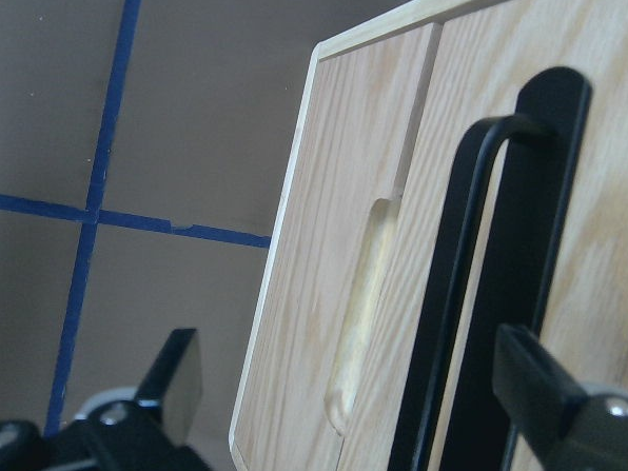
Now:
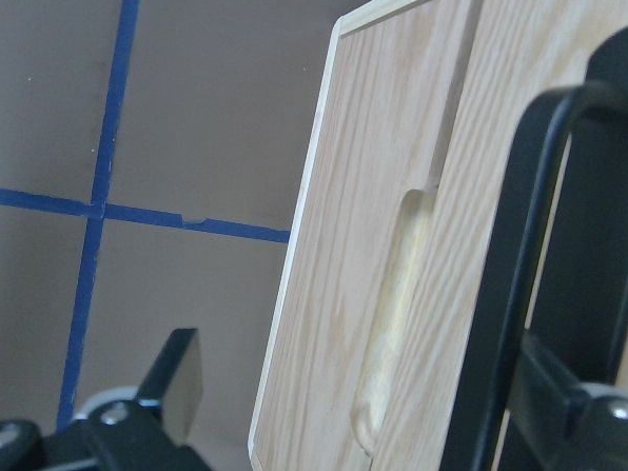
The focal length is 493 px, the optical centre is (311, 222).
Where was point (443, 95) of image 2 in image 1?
[406, 117]
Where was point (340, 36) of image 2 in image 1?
[319, 60]
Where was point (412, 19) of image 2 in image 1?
[381, 50]
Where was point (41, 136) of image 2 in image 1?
[41, 146]
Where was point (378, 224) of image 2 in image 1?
[351, 230]
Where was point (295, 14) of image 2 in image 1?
[277, 38]
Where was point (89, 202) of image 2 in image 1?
[84, 208]
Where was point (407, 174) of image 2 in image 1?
[375, 185]
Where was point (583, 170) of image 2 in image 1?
[513, 183]
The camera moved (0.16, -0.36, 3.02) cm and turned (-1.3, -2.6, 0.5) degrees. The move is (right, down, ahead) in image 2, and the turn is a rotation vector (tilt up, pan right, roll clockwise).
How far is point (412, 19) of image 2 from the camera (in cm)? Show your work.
Same point in image 1: (381, 50)
Lens distortion: small
Without the rotation = (381, 50) rotated by (1.3, 2.6, -0.5) degrees = (403, 35)
Parallax in y = 35 − 19 = 16 px
Pixels from centre = 35 − 222 = -187 px
Depth = (focal length × move down − pixels from centre × move ahead) ÷ parallax = (493 × (-0.36) − (-187) × 3.02) ÷ 16 = (-177.48 − (-564.74)) ÷ 16 = 387.26 ÷ 16 = 24.2 cm
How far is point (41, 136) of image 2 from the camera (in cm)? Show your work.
Same point in image 1: (41, 146)
Lens distortion: small
Without the rotation = (41, 146) rotated by (1.3, 2.6, -0.5) degrees = (68, 139)
Parallax in x = 68 − 41 = 27 px
Pixels from centre = 68 − 311 = -243 px
Depth = (focal length × move right − pixels from centre × move ahead) ÷ parallax = (493 × 0.16 − (-243) × 3.02) ÷ 27 = (78.88 − (-733.86)) ÷ 27 = 812.74 ÷ 27 = 30.1 cm
